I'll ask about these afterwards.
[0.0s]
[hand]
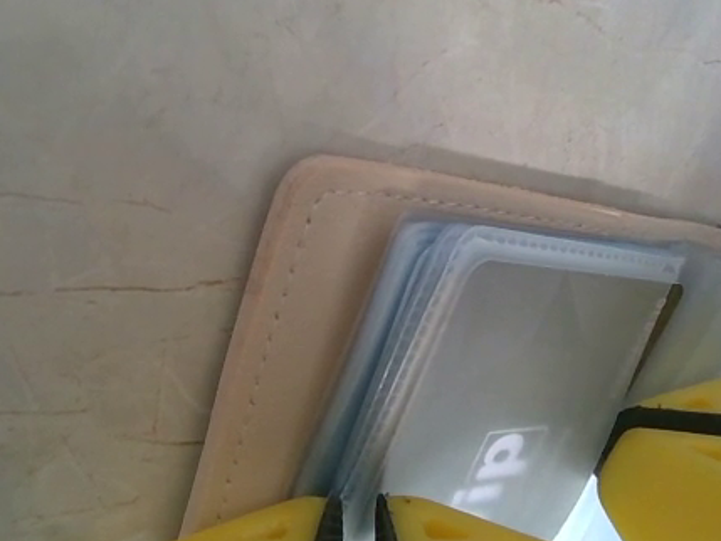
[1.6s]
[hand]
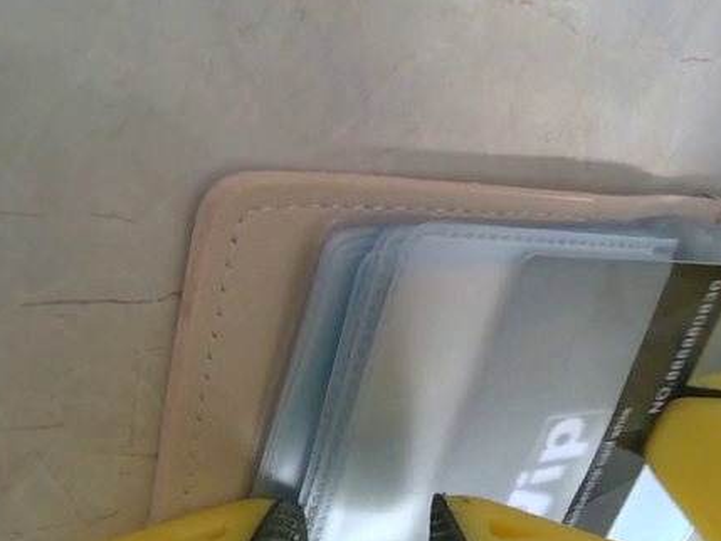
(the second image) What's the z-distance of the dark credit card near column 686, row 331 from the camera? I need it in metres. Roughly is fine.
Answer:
From the lens, the dark credit card near column 686, row 331 is about 0.12 m away.
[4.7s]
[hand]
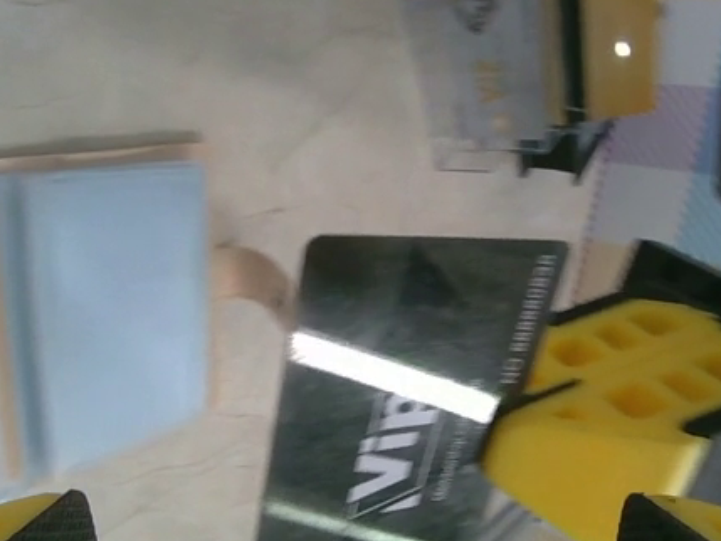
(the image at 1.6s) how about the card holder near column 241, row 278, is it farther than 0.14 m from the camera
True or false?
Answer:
false
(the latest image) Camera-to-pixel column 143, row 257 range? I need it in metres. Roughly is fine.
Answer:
Seen from the camera, pixel column 143, row 257 lies at a depth of 0.21 m.
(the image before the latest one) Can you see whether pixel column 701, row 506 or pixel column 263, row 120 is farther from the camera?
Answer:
Of pixel column 701, row 506 and pixel column 263, row 120, the one sitting further away is pixel column 701, row 506.
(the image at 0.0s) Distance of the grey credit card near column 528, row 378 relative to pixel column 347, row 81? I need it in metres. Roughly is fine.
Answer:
The straight-line distance between pixel column 347, row 81 and the grey credit card near column 528, row 378 is 0.06 m.
